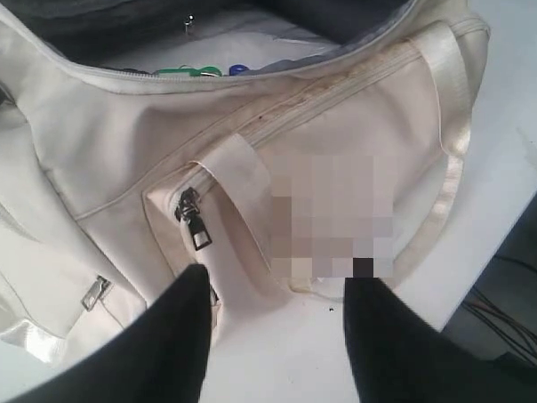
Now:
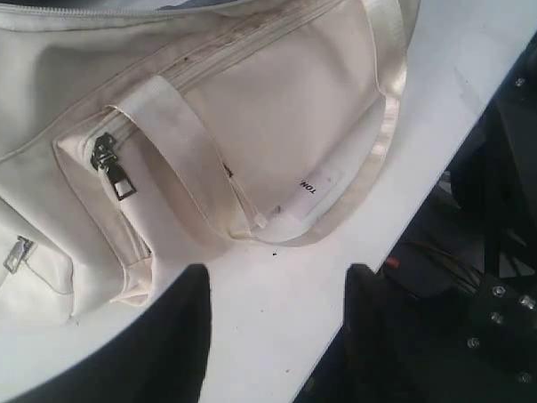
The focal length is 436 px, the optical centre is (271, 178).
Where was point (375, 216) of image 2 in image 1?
[437, 277]
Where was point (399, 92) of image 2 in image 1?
[463, 151]
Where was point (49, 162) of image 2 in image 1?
[137, 211]
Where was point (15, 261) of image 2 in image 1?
[92, 299]
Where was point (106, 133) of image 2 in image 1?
[190, 188]
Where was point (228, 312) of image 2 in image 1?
[284, 367]
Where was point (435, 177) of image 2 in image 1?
[500, 239]
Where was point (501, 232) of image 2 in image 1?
out of view
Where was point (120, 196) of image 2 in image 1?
[197, 246]
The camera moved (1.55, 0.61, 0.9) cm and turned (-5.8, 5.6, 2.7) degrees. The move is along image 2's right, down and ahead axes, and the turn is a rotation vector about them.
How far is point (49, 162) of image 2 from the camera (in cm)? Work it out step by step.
In image 1: (137, 211)
Lens distortion: small
Corrected for the turn = (137, 211) rotated by (5.8, -5.6, -2.7) degrees = (90, 175)
Shift in x = 90 - 49 = 41 px
Pixels from centre = 90 - 271 = -181 px
Depth = (focal length × move right - pixels from centre × move ahead) / shift = (436 × 1.55 - (-181) × 0.9) / 41 = (675.8 - (-162.9)) / 41 = 838.7 / 41 = 20.5 cm
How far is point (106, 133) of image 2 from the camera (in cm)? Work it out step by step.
In image 1: (190, 188)
Lens distortion: small
Corrected for the turn = (190, 188) rotated by (5.8, -5.6, -2.7) degrees = (144, 148)
Shift in x = 144 - 106 = 38 px
Pixels from centre = 144 - 271 = -127 px
Depth = (focal length × move right - pixels from centre × move ahead) / shift = (436 × 1.55 - (-127) × 0.9) / 38 = (675.8 - (-114.3)) / 38 = 790.1 / 38 = 20.8 cm
